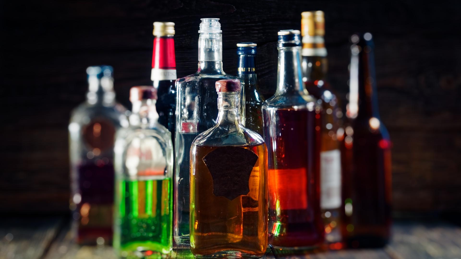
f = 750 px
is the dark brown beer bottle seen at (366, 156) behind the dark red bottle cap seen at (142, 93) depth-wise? Yes
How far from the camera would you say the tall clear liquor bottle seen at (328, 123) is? The distance between the lens and the tall clear liquor bottle seen at (328, 123) is 102.3 centimetres.
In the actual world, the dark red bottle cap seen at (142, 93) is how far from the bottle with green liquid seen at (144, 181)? The vector from the dark red bottle cap seen at (142, 93) to the bottle with green liquid seen at (144, 181) has a length of 15.3 centimetres.
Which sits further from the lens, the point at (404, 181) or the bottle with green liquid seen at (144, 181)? Between the bottle with green liquid seen at (144, 181) and the point at (404, 181), the greater distance from the camera belongs to the point at (404, 181).
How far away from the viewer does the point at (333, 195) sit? Judging by eye, the point at (333, 195) is 101.1 centimetres from the camera.
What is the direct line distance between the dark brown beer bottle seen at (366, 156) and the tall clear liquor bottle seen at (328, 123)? distance from the dark brown beer bottle seen at (366, 156) to the tall clear liquor bottle seen at (328, 123) is roughly 7.5 centimetres
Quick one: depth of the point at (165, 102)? The point at (165, 102) lies at roughly 67.0 centimetres from the camera.
